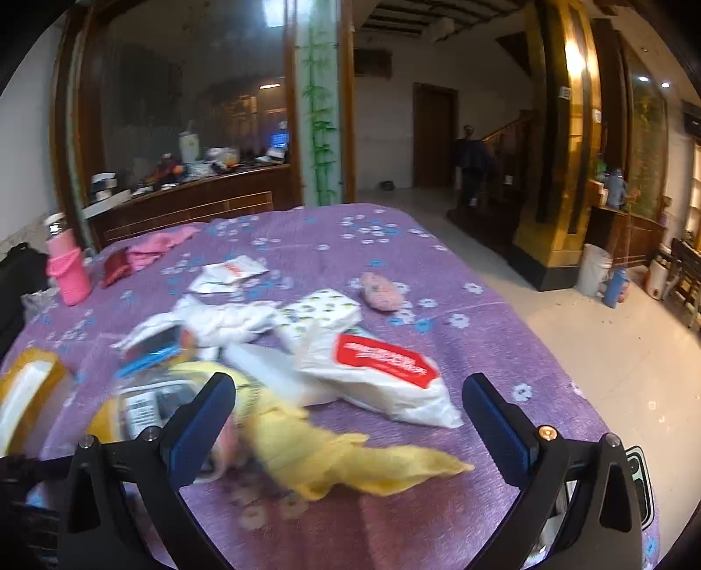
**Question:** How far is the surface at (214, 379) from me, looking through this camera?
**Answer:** 3.7 inches

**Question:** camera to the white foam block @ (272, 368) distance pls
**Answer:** 7.3 inches

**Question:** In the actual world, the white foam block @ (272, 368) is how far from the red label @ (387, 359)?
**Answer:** 3.3 inches

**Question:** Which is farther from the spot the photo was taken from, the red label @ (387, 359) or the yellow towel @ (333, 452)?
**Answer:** The red label

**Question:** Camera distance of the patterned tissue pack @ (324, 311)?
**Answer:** 9.4 inches

